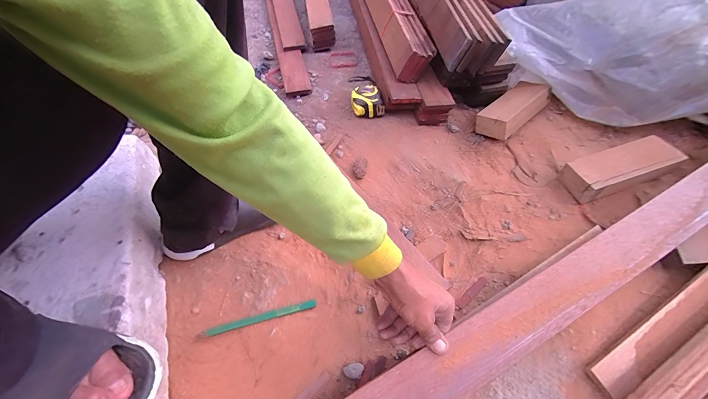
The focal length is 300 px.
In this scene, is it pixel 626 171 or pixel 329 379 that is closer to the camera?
pixel 329 379

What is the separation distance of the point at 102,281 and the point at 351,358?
1.110 feet

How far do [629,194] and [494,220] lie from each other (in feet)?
0.89

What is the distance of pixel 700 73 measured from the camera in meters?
0.58

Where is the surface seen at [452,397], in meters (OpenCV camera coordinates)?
(0.108, 0.219, 0.335)

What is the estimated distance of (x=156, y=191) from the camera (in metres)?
0.42

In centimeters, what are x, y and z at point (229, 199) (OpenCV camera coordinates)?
(-17.7, 0.0, 43.0)

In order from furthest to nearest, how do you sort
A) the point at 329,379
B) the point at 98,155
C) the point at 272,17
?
1. the point at 272,17
2. the point at 329,379
3. the point at 98,155

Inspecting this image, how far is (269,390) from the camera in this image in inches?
15.80

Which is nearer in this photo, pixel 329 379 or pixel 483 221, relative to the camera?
pixel 329 379

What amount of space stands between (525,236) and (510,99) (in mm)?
306

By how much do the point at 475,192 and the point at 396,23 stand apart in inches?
16.24

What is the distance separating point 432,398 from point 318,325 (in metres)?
0.19

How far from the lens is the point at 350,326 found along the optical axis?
0.45 meters

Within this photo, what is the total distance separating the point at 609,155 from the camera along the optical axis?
1.878 feet

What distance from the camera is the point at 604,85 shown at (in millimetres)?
668

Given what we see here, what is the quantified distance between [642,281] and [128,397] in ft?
2.30

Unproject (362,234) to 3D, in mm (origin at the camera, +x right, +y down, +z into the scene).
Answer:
(8, 34, 296)

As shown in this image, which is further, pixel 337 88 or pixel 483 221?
pixel 337 88

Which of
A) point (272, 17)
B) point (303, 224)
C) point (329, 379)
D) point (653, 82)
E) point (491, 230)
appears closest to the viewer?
point (303, 224)

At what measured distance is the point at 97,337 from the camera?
0.30 metres

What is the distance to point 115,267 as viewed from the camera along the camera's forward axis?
1.279ft

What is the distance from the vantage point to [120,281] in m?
0.38
